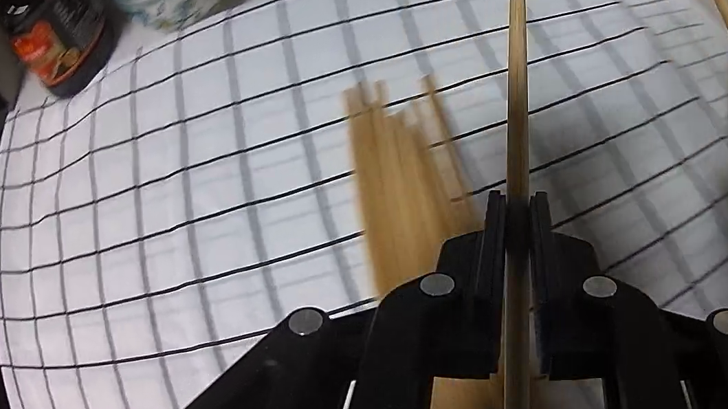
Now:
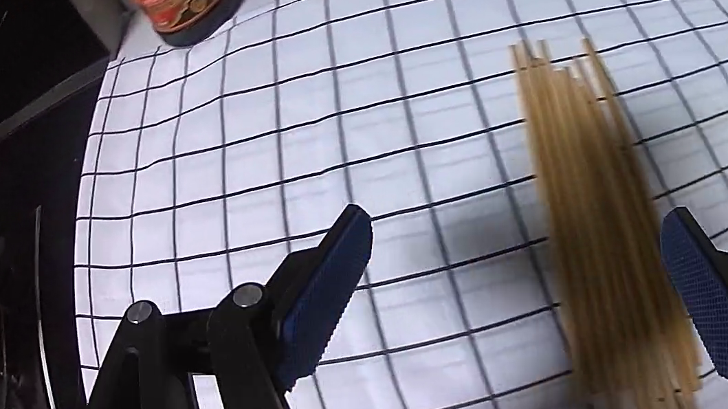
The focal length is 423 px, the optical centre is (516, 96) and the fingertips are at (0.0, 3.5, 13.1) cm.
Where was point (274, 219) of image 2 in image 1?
[137, 275]
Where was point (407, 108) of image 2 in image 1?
[245, 162]
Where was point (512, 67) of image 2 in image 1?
[344, 114]
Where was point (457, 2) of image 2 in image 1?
[298, 44]
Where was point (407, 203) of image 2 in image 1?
[242, 262]
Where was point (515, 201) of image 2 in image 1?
[342, 259]
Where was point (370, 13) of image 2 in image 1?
[216, 61]
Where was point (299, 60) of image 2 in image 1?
[154, 113]
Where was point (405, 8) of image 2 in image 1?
[249, 54]
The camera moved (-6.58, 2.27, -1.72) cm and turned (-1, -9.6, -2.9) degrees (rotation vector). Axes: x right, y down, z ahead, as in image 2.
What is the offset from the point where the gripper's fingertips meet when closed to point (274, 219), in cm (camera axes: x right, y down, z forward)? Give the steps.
In image 1: (137, 275)
Lens distortion: too large to triangulate
Depth ≈ 22.6 cm
Right of the camera ≈ -15.2 cm
Down from the camera ≈ 7.7 cm
Offset = (right, down, depth) − fingertips = (-15.2, 7.7, 22.6) − (0.0, 3.5, 13.1) = (-15.2, 4.2, 9.5) cm
Would the fingertips close on that exact spot? no
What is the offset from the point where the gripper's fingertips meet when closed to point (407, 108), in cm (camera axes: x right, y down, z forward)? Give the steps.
In image 1: (245, 162)
Lens distortion: too large to triangulate
Depth ≈ 27.6 cm
Right of the camera ≈ -7.3 cm
Down from the camera ≈ 0.8 cm
Offset = (right, down, depth) − fingertips = (-7.3, 0.8, 27.6) − (0.0, 3.5, 13.1) = (-7.3, -2.7, 14.5) cm
Would the fingertips close on that exact spot? no
